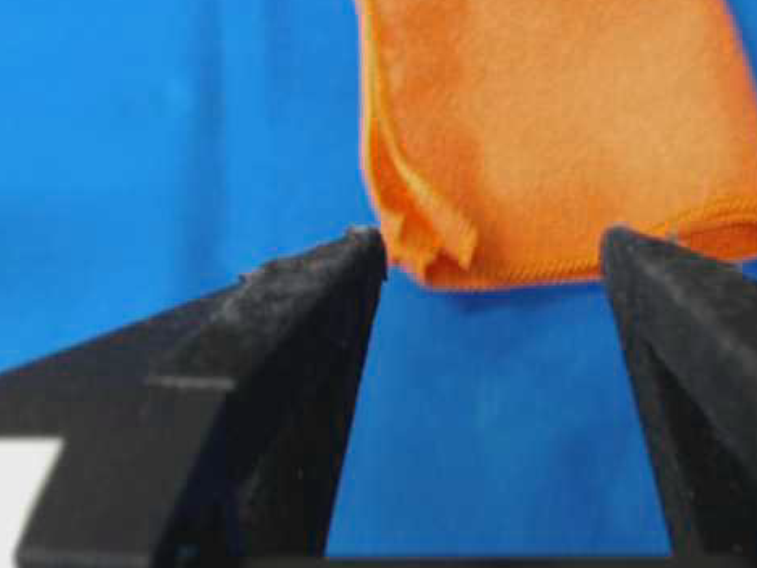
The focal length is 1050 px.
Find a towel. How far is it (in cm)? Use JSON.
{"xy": [554, 99], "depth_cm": 38.9}
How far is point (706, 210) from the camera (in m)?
0.347
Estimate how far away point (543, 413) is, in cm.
32.4
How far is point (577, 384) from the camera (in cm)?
33.0
